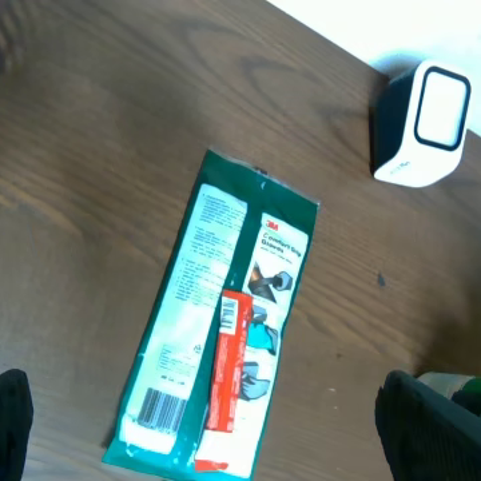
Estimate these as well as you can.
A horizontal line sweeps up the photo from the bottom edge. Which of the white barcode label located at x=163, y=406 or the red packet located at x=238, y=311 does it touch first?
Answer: The white barcode label
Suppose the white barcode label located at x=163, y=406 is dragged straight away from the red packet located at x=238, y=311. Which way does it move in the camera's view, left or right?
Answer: Left
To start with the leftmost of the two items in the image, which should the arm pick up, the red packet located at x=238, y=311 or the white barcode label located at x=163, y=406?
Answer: The white barcode label
